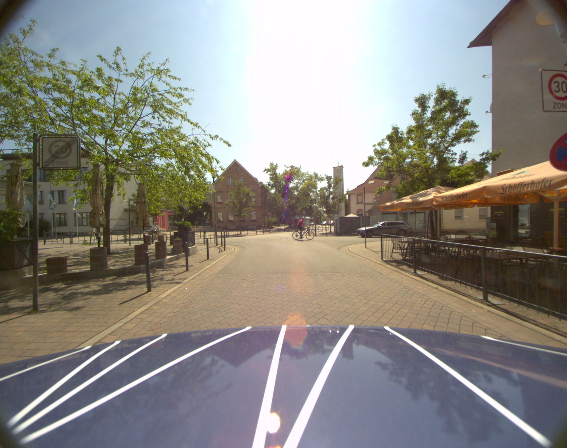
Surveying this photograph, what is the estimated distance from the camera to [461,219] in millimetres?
21883

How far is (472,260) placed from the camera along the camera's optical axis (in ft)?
12.7

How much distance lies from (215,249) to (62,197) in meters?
33.9

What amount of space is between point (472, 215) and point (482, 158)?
1817 centimetres

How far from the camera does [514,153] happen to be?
34.0ft

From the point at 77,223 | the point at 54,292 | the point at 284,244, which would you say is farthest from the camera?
the point at 77,223

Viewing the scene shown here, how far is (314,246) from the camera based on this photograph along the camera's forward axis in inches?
526

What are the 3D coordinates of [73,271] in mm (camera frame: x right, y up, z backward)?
(-6427, -1374, -6069)

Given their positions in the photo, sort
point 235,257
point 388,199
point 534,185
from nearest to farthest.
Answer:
1. point 534,185
2. point 235,257
3. point 388,199

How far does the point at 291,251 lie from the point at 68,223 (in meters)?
36.6

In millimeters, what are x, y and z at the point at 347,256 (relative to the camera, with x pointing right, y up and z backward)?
(3055, -1489, -9665)

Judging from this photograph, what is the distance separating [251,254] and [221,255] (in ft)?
4.59

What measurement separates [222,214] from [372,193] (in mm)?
34105

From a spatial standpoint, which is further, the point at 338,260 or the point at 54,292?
the point at 338,260

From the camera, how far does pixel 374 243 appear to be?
15.1 m

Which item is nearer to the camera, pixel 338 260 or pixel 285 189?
pixel 338 260

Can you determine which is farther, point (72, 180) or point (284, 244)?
point (72, 180)

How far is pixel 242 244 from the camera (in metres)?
14.1

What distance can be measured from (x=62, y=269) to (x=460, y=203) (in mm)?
10266

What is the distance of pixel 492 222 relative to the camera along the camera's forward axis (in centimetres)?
1155

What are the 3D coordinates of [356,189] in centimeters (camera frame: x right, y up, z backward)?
(1484, 746, -4096)

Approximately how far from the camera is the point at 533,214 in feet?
31.2

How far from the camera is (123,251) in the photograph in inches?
416
